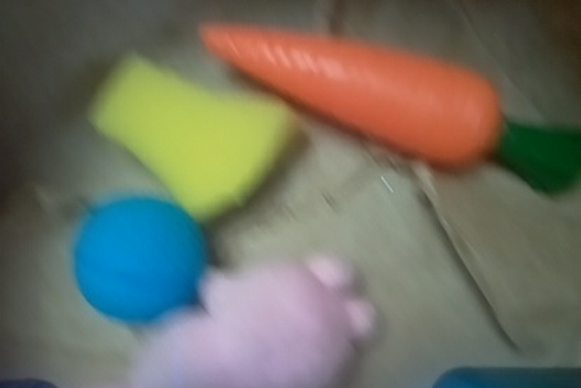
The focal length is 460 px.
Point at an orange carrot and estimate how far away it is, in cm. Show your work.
Position in the image: (369, 83)
Endpoints: (380, 144), (412, 53)
Size in pixels = √((412 − 380)² + (144 − 53)²) = 96 px
Physical size ≈ 2.9 cm
Depth = focal length × physical size ÷ size in pixels = 460 × 2.9 ÷ 96 = 13.9 cm
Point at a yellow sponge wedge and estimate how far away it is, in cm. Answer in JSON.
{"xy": [195, 131], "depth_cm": 14.2}
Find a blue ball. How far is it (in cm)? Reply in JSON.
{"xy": [140, 257], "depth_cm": 13.1}
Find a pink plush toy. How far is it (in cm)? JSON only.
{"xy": [258, 348], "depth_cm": 12.5}
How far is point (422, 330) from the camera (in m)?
0.157
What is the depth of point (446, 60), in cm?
15.8
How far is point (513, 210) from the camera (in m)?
0.153
